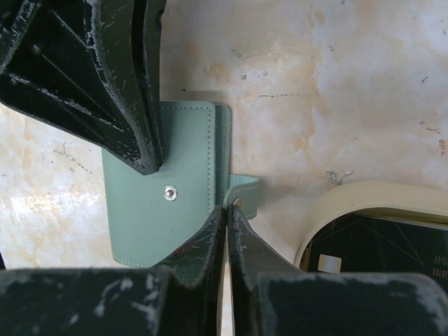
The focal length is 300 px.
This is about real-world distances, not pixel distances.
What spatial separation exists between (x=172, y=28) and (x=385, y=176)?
5.61 inches

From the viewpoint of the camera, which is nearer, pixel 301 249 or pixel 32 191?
pixel 301 249

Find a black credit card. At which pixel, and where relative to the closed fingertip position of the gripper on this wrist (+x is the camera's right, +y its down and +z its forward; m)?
(415, 255), offset (0.091, 0.021, -0.007)

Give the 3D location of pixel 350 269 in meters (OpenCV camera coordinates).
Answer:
(0.064, 0.051, 0.149)

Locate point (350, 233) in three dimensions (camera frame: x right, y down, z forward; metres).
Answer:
(0.064, 0.033, 0.150)

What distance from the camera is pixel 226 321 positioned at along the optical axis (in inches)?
3.41

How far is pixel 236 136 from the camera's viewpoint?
0.577 feet

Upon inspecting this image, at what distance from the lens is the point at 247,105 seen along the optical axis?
0.170 metres

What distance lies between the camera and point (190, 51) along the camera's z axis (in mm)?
170

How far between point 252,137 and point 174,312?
0.145 meters

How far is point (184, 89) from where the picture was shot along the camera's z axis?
0.581ft

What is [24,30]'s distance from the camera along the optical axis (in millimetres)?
95

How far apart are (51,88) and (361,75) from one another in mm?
143

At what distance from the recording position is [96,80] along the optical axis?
0.396ft

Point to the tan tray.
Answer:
[422, 192]

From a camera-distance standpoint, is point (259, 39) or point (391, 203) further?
point (259, 39)

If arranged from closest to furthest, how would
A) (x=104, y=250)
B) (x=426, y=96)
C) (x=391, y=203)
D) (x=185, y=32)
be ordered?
(x=391, y=203) < (x=426, y=96) < (x=185, y=32) < (x=104, y=250)

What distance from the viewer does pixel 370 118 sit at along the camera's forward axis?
15.5 cm

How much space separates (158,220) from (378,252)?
122mm
